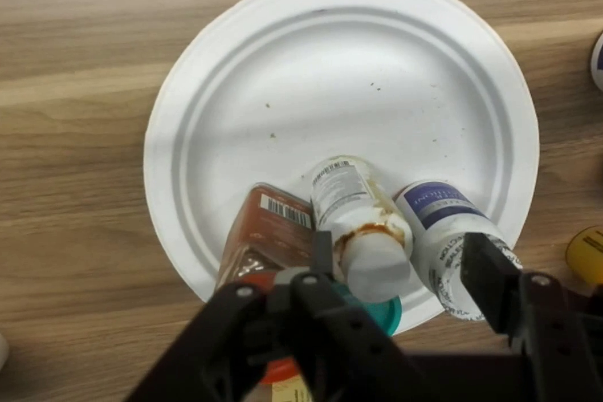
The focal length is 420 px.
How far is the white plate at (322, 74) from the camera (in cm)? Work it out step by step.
Physical size ≈ 20.6 cm
Edge pixels: (144, 162), (528, 92)
Apparent size = sqrt((528 - 144)^2 + (162 - 92)^2) = 390 px
Distance = focal length * physical size / apparent size = 420 * 20.6 / 390 = 22.2 cm
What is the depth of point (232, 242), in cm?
19.7
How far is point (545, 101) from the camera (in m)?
0.245
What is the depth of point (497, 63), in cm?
21.3
